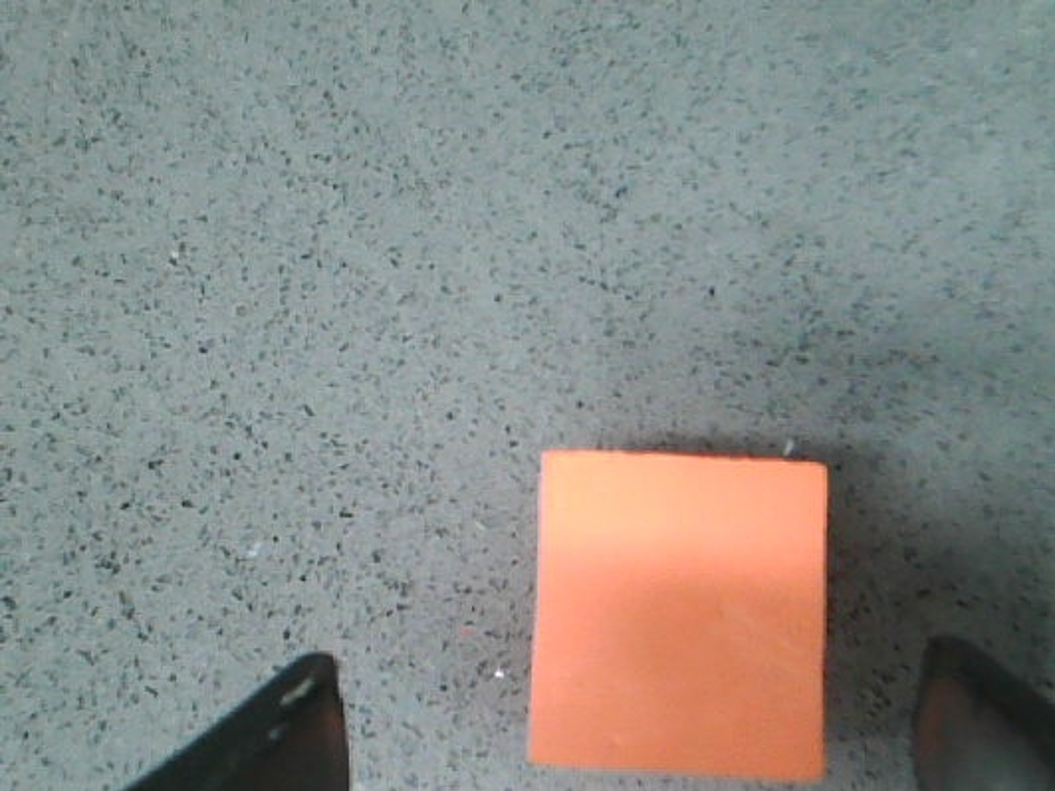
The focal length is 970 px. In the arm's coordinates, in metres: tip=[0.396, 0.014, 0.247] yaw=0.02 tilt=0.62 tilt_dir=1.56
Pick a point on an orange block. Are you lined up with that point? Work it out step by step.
Orange block: at (681, 564)
Going straight down, the gripper lands at: (645, 718)
Offset right in the picture: about 0.008 m
Offset up in the picture: about 0.030 m
Picture right, in the arm's axes = (cos(yaw), sin(yaw)) = (cos(0.02), sin(0.02)) = (1.000, 0.020)
Picture up, in the arm's axes = (-sin(yaw), cos(yaw)) = (-0.020, 1.000)
Move = offset right * picture right + offset up * picture up = 0.008 * (1.000, 0.020) + 0.030 * (-0.020, 1.000) = (0.007, 0.030) m
Target = tip + move = (0.396, 0.014) + (0.007, 0.030) = (0.403, 0.044) m
Distance to move = sqrt(0.007^2 + 0.030^2) = 0.031 m
Lined up (within 0.02 m)? 0.031 >= 0.02, so no
